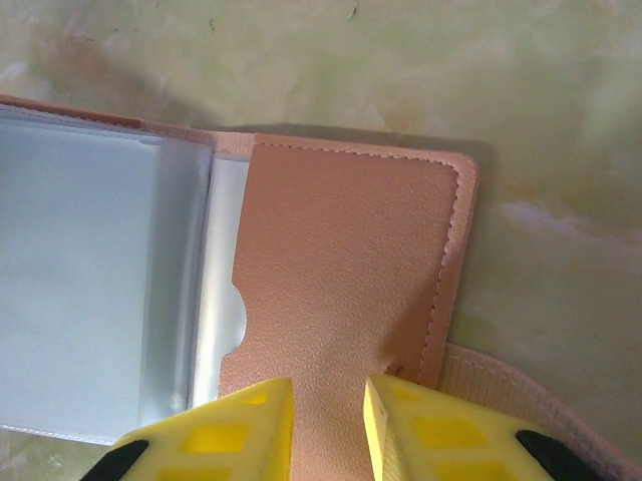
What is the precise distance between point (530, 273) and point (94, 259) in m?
0.111

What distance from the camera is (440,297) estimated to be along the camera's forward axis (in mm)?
86

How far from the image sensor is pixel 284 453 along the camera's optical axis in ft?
0.256

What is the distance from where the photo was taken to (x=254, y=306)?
4.15 inches

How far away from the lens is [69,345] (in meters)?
0.114

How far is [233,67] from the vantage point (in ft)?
0.385

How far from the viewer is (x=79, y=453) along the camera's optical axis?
16.7 centimetres

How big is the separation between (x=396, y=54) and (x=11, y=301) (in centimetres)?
12.8

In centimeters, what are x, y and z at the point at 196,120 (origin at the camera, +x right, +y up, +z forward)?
(-4.1, 3.9, 12.6)

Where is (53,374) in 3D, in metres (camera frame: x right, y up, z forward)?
(-0.081, -0.040, 0.115)

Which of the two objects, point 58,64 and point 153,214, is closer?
point 153,214

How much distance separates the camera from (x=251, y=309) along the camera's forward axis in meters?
0.106

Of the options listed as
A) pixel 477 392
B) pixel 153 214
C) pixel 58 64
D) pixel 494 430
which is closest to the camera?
pixel 494 430

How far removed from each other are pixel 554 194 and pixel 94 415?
0.445 ft

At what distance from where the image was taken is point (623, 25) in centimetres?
7.1

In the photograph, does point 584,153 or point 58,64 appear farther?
point 58,64

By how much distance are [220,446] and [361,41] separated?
96 millimetres

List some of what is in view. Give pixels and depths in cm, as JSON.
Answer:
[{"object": "card holder", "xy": [341, 271], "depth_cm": 9.5}]
